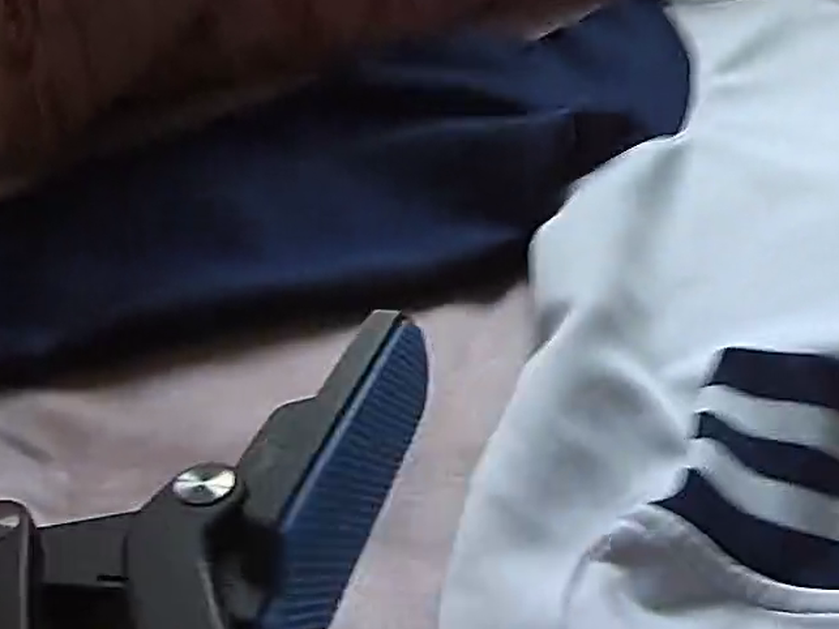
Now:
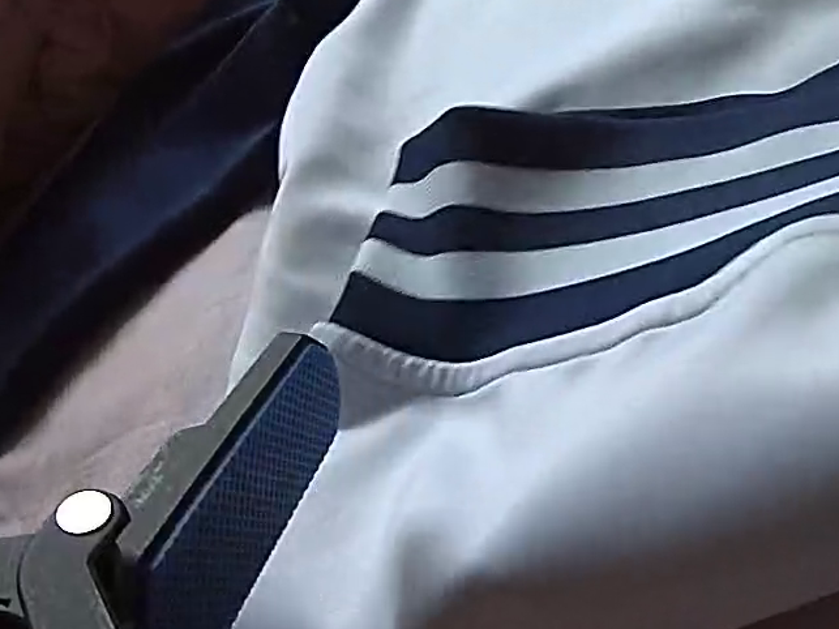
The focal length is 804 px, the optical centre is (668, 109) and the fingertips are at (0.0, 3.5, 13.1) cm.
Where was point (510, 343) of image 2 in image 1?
out of view
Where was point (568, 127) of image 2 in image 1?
out of view
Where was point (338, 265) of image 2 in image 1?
[622, 435]
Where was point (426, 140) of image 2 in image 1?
[769, 362]
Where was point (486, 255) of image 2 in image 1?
[826, 496]
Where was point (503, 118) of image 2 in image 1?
out of view
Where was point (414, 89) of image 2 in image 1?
[681, 274]
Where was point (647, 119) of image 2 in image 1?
out of view
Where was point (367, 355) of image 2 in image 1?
[703, 557]
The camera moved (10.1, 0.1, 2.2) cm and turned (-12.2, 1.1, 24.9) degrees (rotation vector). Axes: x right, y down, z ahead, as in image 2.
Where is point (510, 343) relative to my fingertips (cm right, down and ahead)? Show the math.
Same point in image 1: out of view, so can't triangulate
Estimated depth ≈ 14.2 cm
Right of the camera ≈ -2.9 cm
Down from the camera ≈ 4.3 cm
From the fingertips = (right, down, depth) - fingertips = (-2.9, 4.3, 14.2) - (0.0, 3.5, 13.1) = (-2.9, 0.8, 1.1) cm
Between the fingers? maybe
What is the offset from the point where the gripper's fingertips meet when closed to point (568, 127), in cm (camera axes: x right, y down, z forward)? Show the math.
Same point in image 1: out of view, so can't triangulate
Estimated depth ≈ 17.7 cm
Right of the camera = (x - centre x) · depth / focal length = (568 - 668) · 17.7 / 804 = -2.2 cm
Down from the camera = (y - centre y) · depth / focal length = (127 - 109) · 17.7 / 804 = 0.4 cm
From the fingertips = (right, down, depth) - fingertips = (-2.2, 0.4, 17.7) - (0.0, 3.5, 13.1) = (-2.2, -3.1, 4.6) cm
Between the fingers? no
